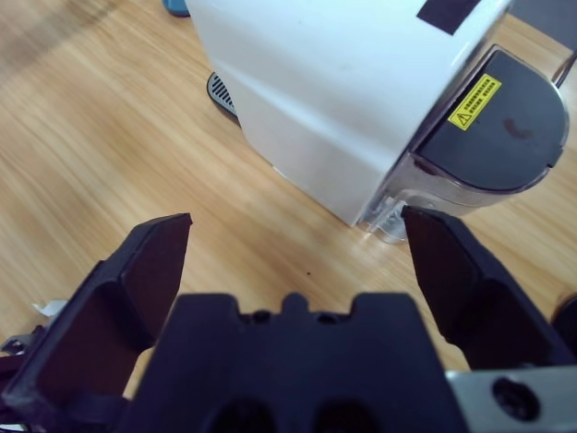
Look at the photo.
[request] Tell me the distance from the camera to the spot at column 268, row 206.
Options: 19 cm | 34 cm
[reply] 34 cm
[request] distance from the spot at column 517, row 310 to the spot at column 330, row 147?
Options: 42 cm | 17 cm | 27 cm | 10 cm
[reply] 17 cm
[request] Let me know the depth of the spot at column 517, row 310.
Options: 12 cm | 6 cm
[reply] 6 cm
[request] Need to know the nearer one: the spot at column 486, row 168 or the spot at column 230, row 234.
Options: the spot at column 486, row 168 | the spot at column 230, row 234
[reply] the spot at column 486, row 168
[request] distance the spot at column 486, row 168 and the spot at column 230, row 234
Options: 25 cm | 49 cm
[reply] 25 cm
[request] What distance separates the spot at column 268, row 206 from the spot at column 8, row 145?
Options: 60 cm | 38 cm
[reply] 38 cm
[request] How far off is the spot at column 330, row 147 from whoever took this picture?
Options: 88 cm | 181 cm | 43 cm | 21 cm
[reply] 21 cm
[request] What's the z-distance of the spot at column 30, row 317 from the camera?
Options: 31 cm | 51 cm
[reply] 31 cm
